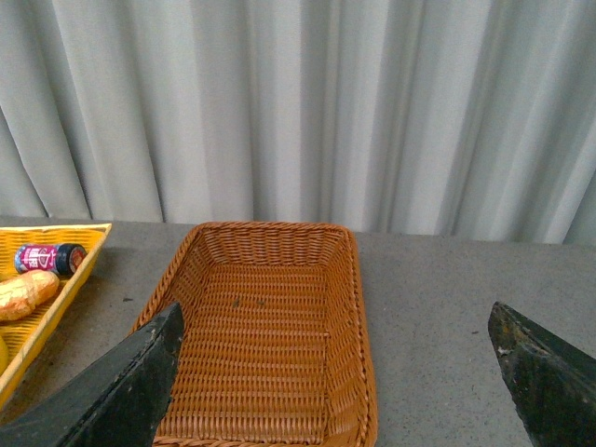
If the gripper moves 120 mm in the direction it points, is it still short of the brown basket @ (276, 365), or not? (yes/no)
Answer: Yes.
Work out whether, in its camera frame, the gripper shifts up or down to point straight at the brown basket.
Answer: Down.
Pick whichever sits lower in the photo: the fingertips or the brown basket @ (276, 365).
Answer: The brown basket @ (276, 365).
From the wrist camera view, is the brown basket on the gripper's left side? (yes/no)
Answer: Yes.
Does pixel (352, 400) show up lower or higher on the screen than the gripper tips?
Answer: Lower.
